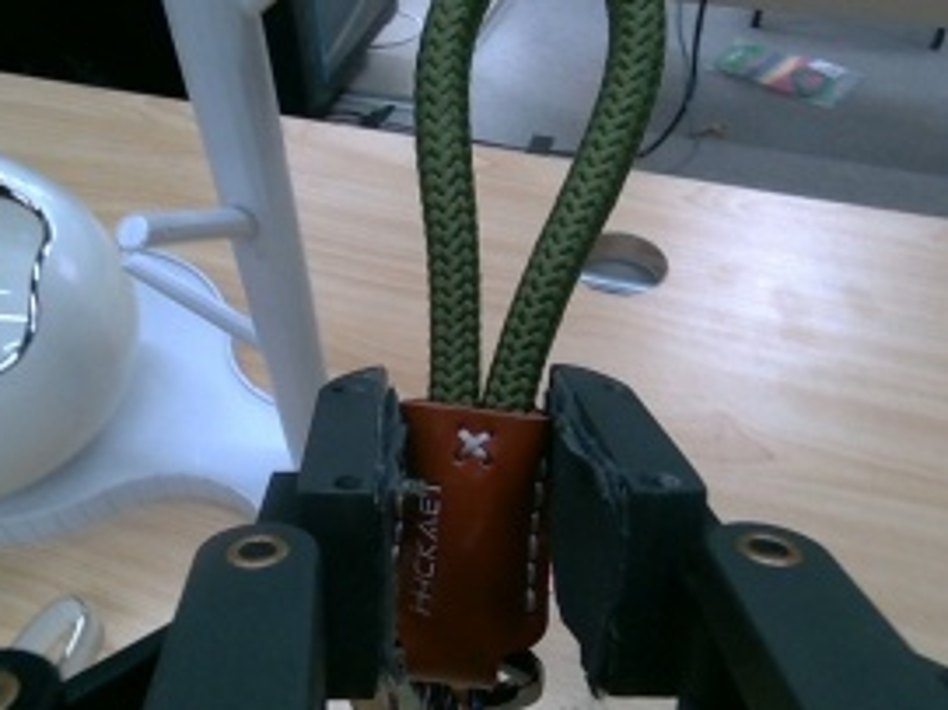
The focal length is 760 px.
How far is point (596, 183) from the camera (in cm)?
9.8
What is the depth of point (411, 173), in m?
0.45
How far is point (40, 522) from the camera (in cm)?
29.1
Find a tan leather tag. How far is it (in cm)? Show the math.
Location: (474, 540)
Edge pixels: (472, 410), (472, 687)
Apparent size = 687 − 410 = 277 px
Actual size ≈ 3.8 cm
Depth = focal length × actual size ÷ apparent size = 760 × 3.8 ÷ 277 = 10.4 cm
